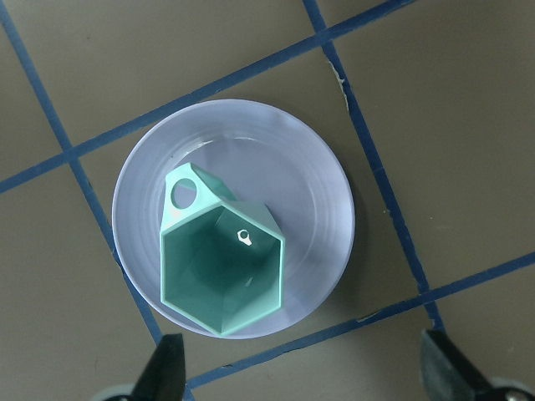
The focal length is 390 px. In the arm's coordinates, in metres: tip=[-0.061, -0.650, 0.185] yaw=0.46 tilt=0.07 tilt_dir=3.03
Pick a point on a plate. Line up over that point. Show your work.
Plate: pixel (268, 156)
Going straight down, the gripper lands at: (297, 251)
Gap right in the image ≈ -0.023 m
Gap up in the image ≈ 0.083 m
Image right, in the arm's axes = (cos(yaw), sin(yaw)) = (cos(0.46), sin(0.46)) = (0.896, 0.444)
Image up, in the arm's axes = (-sin(yaw), cos(yaw)) = (-0.444, 0.896)
Move = gap right · image right + gap up · image up = -0.023 · (0.896, 0.444) + 0.083 · (-0.444, 0.896) = (-0.057, 0.064) m
New position = tip + move = (-0.061, -0.650) + (-0.057, 0.064) = (-0.118, -0.586) m
Length of the move = √((-0.057)² + 0.064²) = 0.086 m
Lined up to begin with (within 0.02 m)? 0.086 ≥ 0.02, so no
